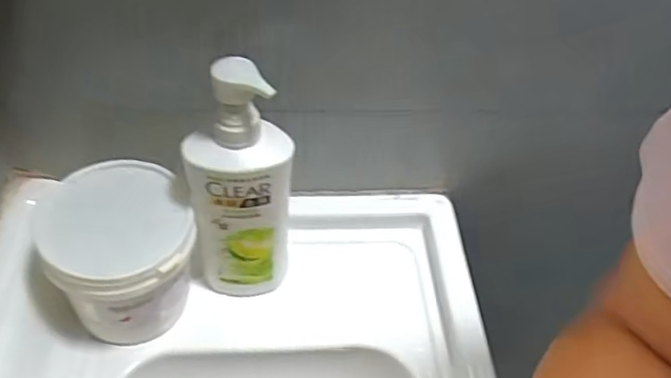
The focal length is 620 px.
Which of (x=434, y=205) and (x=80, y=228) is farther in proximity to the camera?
(x=434, y=205)

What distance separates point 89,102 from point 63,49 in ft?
0.20

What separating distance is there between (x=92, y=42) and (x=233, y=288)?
25.8 centimetres

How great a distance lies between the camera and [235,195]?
19.37 inches

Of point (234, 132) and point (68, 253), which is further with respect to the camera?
point (68, 253)

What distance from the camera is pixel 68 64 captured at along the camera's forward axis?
54.2cm

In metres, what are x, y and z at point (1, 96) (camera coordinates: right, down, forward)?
(-0.302, -0.084, 0.556)

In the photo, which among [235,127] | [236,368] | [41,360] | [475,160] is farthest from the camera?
[475,160]

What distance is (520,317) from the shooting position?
0.88 meters

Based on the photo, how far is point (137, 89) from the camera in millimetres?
567

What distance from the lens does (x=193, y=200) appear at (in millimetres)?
513

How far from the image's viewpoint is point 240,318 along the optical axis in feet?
1.94

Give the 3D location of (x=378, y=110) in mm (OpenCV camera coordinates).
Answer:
(41, -75, 589)

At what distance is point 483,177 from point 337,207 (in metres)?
0.16

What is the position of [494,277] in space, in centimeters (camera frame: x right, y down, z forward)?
(21.7, 12.0, 83.8)

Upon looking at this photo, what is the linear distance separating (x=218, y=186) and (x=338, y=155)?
171 mm

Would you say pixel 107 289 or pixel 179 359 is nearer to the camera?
pixel 107 289

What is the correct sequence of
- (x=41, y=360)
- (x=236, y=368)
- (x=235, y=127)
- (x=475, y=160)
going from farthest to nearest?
(x=475, y=160) → (x=236, y=368) → (x=41, y=360) → (x=235, y=127)

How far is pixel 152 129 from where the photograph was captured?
0.60 m

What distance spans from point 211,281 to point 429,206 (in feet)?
0.79

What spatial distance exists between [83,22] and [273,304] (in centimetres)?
30.6

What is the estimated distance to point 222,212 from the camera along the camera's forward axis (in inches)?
20.04

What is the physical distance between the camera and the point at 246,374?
22.68 inches
